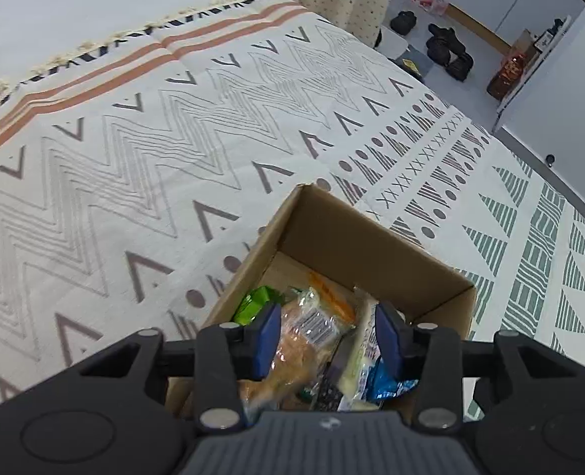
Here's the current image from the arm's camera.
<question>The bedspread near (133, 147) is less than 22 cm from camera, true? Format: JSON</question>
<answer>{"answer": false}</answer>
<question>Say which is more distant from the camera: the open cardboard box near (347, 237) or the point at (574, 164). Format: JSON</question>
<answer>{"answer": "point at (574, 164)"}</answer>
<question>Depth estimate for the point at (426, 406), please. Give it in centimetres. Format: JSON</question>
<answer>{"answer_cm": 6.3}</answer>
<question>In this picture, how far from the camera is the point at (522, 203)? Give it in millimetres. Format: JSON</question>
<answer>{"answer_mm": 478}</answer>
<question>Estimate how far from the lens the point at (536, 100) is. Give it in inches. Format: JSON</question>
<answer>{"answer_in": 46.3}</answer>
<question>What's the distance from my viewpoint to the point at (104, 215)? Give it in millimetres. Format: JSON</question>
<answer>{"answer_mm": 300}</answer>
